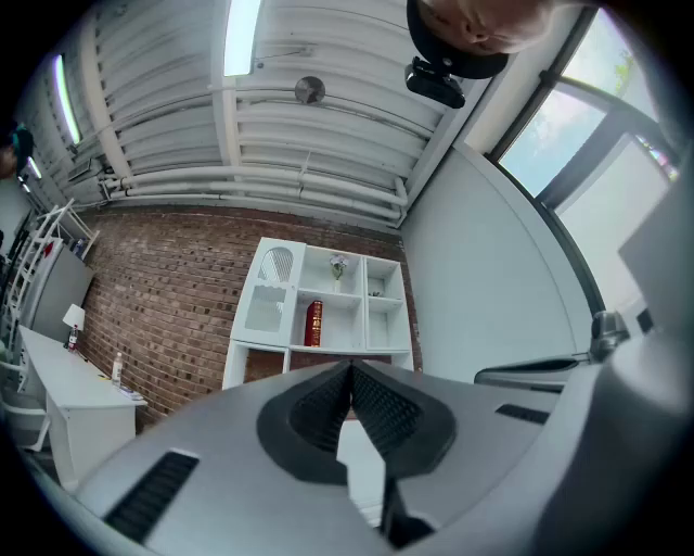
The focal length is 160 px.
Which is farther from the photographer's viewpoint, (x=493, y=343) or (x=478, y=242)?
(x=478, y=242)

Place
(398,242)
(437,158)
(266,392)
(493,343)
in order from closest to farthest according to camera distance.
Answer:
(266,392), (493,343), (437,158), (398,242)

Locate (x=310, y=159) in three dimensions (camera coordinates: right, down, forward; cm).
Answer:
(-38.2, -121.6, 142.6)

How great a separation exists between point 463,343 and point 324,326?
3.025 feet

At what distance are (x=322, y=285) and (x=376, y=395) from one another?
44.67 inches

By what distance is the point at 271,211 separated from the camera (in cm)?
156.2

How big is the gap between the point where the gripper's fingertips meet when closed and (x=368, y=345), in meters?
0.80

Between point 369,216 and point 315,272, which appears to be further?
point 369,216

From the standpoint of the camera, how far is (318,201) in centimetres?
148.0

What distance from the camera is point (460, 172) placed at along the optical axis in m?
1.00

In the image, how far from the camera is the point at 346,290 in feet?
4.01

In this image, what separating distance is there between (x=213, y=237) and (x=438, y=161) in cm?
216.5

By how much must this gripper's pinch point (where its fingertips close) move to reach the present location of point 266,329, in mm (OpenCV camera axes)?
(-417, 200, 638)

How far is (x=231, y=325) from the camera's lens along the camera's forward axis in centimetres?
97.7

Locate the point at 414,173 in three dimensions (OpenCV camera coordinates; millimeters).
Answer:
(660, -1052, 1400)

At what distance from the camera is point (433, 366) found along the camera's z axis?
1087 mm

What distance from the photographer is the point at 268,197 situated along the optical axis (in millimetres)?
1416

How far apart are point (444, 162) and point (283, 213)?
1631 millimetres

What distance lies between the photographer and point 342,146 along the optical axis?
1324mm

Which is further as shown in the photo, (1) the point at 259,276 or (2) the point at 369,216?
(2) the point at 369,216

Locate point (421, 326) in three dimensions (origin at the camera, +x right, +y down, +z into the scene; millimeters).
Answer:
(628, 410, 1315)

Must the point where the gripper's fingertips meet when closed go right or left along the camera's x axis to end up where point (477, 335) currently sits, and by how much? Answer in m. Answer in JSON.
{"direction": "right", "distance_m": 0.764}

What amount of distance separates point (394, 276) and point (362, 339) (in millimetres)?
553

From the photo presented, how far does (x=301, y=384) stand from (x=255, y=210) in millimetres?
1905

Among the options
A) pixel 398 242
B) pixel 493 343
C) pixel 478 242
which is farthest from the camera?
pixel 398 242

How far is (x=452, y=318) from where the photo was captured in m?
1.01

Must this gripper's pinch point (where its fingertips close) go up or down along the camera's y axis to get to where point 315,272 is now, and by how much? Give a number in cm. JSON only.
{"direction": "up", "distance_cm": 10.5}
